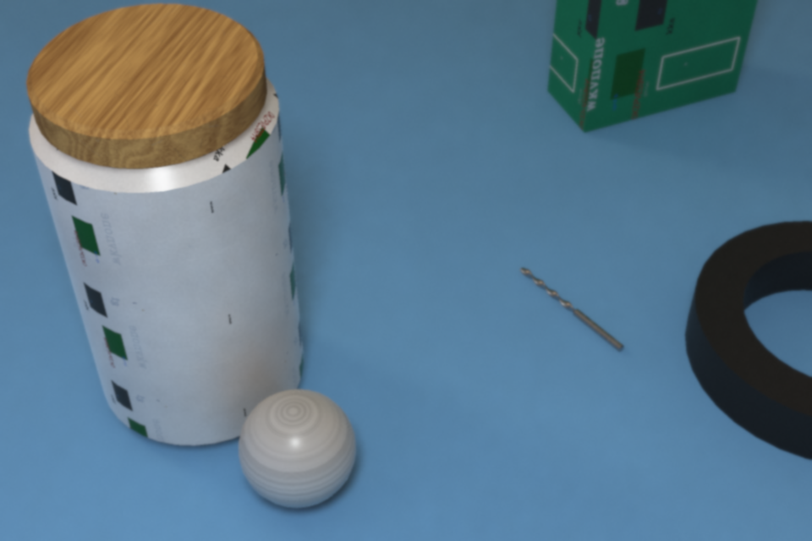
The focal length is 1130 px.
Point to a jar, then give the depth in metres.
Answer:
[171, 214], 0.353 metres

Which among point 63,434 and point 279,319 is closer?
point 279,319

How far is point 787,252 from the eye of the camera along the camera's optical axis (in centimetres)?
48.4

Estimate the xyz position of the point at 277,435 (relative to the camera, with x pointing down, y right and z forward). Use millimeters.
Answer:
(58, -45, 394)

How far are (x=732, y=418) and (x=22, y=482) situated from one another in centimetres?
27.6

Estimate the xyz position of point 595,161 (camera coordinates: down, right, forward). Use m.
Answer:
(-0.054, 0.095, 0.567)

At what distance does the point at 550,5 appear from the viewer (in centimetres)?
67.4

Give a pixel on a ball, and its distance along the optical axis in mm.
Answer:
(297, 448), 393 mm

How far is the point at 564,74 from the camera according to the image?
58.5cm

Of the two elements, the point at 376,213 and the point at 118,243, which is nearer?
the point at 118,243

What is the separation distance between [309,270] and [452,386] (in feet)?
0.30

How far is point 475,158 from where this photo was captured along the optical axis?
0.57 metres

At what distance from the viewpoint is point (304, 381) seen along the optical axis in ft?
1.52

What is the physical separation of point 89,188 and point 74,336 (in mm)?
152

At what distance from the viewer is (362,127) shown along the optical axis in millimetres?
588

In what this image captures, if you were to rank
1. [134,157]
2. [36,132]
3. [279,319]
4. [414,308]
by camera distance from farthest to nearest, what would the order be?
[414,308]
[279,319]
[36,132]
[134,157]

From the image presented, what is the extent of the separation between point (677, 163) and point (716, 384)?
0.15m

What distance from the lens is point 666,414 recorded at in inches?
17.79

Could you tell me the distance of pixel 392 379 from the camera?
0.47 meters
